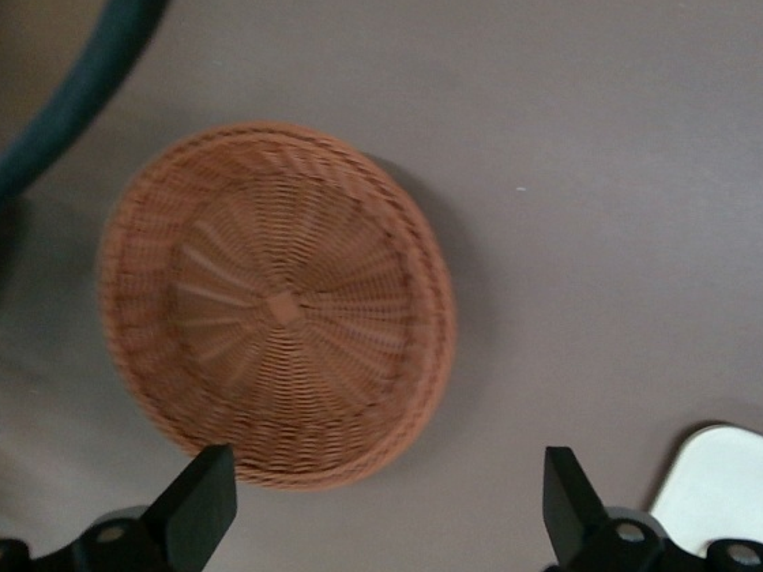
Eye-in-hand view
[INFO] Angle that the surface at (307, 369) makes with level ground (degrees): 4
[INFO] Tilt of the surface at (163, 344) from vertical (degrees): 35
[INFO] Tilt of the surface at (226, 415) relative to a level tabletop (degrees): 49
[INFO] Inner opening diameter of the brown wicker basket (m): 0.272
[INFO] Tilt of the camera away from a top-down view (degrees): 20
